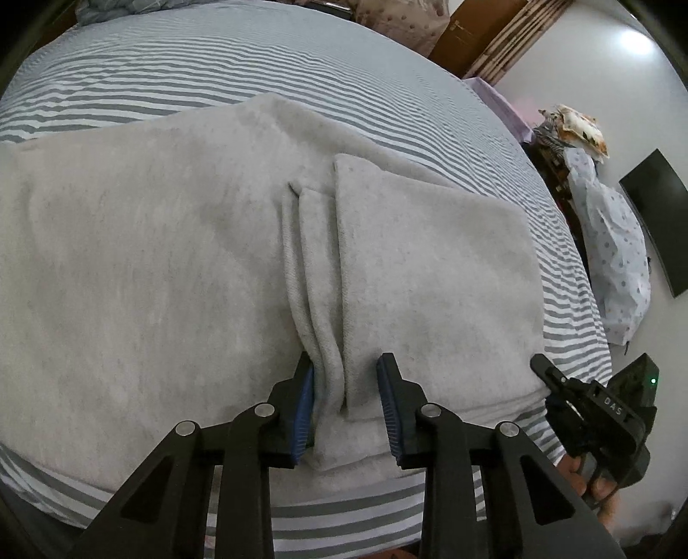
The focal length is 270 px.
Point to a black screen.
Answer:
(658, 224)

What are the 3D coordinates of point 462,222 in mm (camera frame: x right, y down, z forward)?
(106, -58, 213)

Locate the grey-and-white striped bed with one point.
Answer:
(258,78)

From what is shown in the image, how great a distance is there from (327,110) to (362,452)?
314 millimetres

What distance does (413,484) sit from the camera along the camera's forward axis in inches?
5.29

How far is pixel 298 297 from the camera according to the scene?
5.39 inches

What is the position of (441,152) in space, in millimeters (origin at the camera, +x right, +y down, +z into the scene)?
(137, -190, 316)

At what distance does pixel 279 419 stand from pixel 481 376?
155 millimetres

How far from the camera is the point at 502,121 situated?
1.684 meters

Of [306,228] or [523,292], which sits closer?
[306,228]

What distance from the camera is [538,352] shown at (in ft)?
0.645

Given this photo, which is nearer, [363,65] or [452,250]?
[452,250]

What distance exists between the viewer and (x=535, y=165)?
1498 millimetres

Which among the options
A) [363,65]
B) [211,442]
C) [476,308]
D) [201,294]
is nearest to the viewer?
[211,442]

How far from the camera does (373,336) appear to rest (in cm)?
14.4

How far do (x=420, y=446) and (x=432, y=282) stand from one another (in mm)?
129

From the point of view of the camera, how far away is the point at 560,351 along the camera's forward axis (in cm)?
26.0

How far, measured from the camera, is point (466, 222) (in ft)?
0.706
